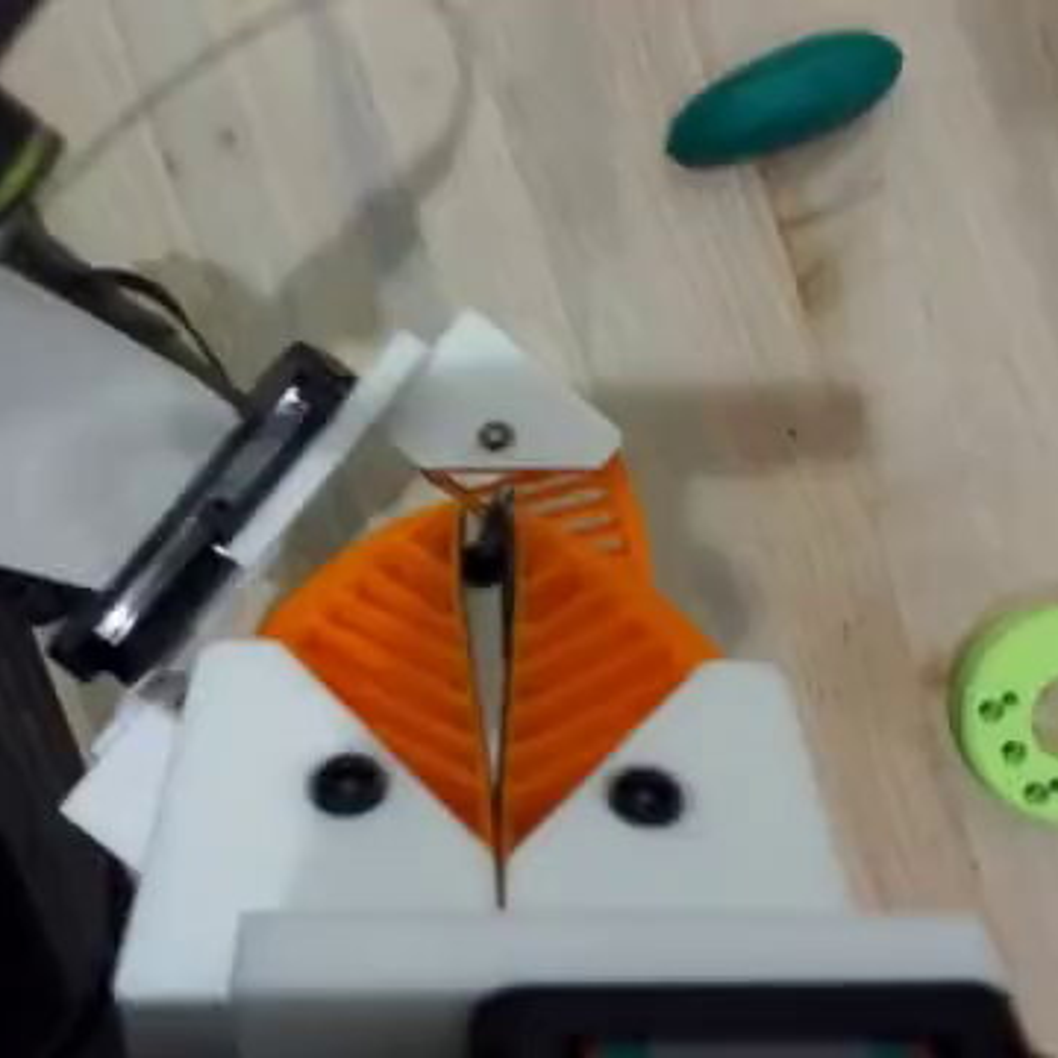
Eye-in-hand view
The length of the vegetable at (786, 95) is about 3.7 in.
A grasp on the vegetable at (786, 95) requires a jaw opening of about 1.4 in.
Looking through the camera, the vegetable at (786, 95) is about 15.8 in away.
